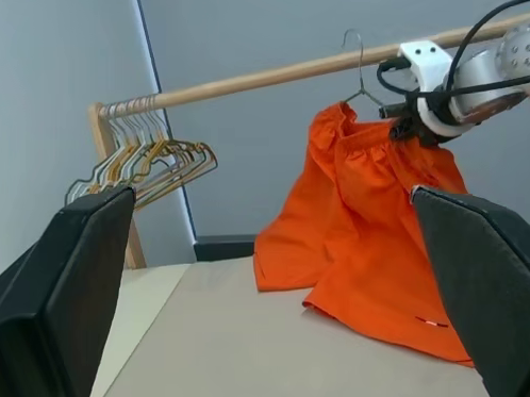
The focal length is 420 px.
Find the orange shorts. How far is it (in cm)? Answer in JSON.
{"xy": [344, 237], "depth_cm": 61.1}
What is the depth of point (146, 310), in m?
0.62
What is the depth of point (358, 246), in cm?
59.2
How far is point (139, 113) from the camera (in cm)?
75.1
